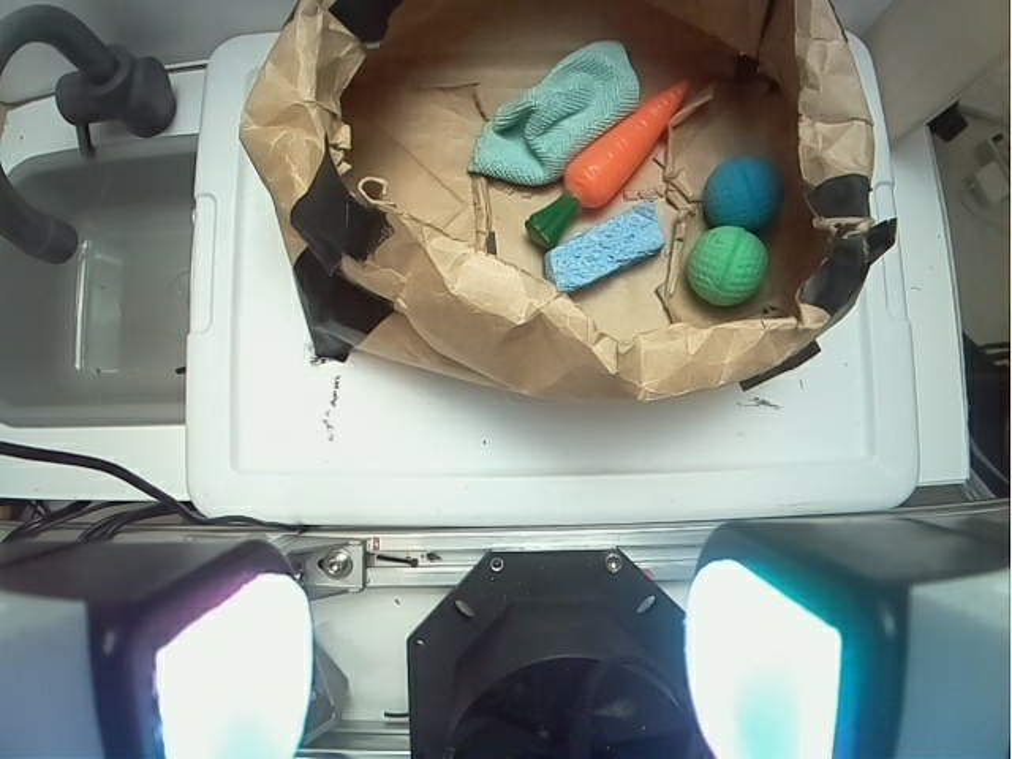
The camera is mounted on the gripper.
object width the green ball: 38 mm
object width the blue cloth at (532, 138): 44 mm
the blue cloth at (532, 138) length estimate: 96 mm
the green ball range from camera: 252 mm
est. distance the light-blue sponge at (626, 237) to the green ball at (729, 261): 53 mm
